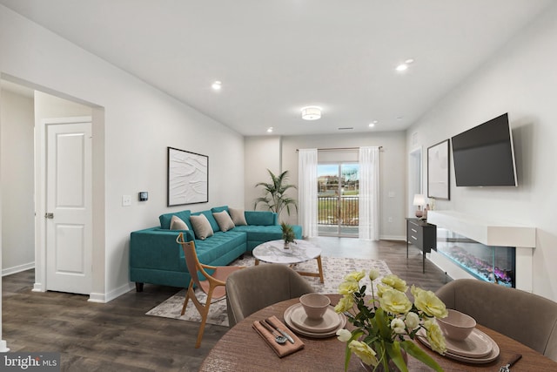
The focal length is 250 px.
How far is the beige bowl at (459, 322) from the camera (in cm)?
90.9
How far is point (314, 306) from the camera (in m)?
1.047
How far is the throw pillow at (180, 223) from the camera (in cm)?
336.5
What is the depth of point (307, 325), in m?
1.022
